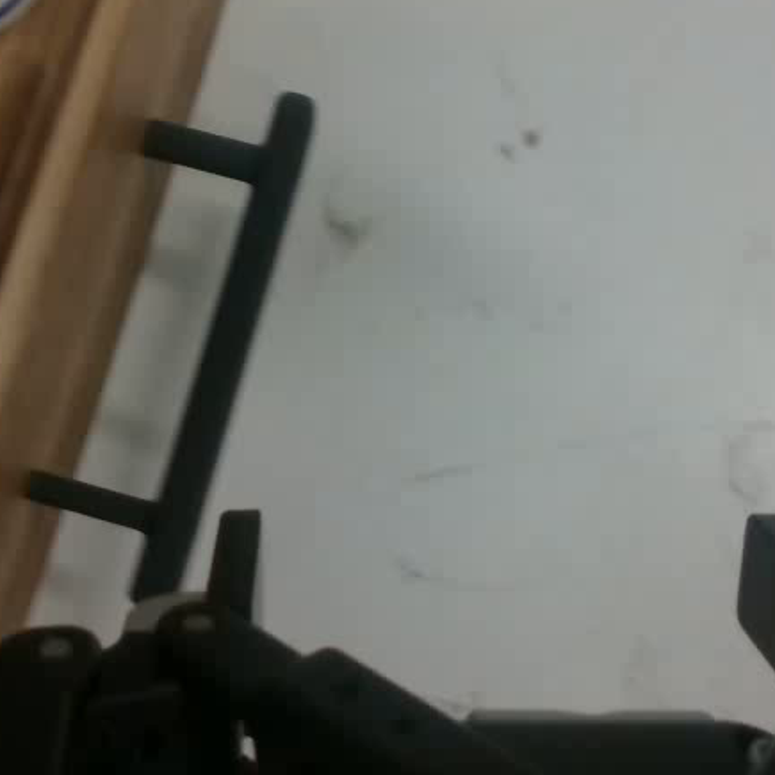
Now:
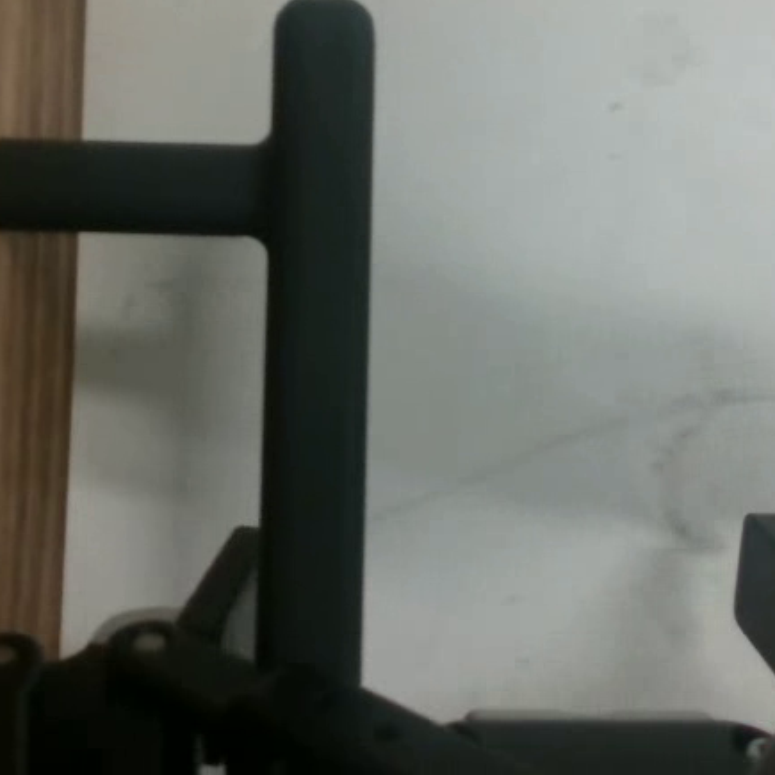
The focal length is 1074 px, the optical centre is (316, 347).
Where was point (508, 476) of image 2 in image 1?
[642, 437]
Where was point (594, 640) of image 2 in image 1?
[673, 532]
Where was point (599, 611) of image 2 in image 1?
[679, 518]
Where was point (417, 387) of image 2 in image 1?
[602, 381]
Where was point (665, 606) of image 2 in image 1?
[715, 523]
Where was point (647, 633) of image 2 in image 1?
[703, 535]
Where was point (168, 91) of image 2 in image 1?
[500, 206]
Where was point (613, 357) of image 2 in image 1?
[709, 389]
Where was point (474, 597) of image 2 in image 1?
[613, 495]
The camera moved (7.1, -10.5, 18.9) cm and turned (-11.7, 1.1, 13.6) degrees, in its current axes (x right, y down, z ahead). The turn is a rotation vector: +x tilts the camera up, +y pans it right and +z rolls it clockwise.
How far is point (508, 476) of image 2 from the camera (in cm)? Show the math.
Same point in image 1: (642, 437)
Lens distortion: small
With the camera's turn undone = (642, 437) rotated by (11.7, -1.1, -13.6) degrees = (609, 141)
Disparity in y = 141 - 476 = -335 px
Pixels from centre = 141 - 347 = -206 px
Depth = (focal length × move down - pixels from centre × move ahead) / disparity = (1074 × (-10.5) - (-206) × 18.9) / (-335) = (-11277 - (-3893.4)) / (-335) = -7383.6 / (-335) = 22.0 cm
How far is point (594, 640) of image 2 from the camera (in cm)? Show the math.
Same point in image 1: (673, 532)
Lens distortion: small
With the camera's turn undone = (673, 532) rotated by (11.7, -1.1, -13.6) degrees = (655, 227)
Disparity in y = 227 - 640 = -413 px
Pixels from centre = 227 - 347 = -120 px
Depth = (focal length × move down - pixels from centre × move ahead) / disparity = (1074 × (-10.5) - (-120) × 18.9) / (-413) = (-11277 - (-2268)) / (-413) = -9009 / (-413) = 21.8 cm
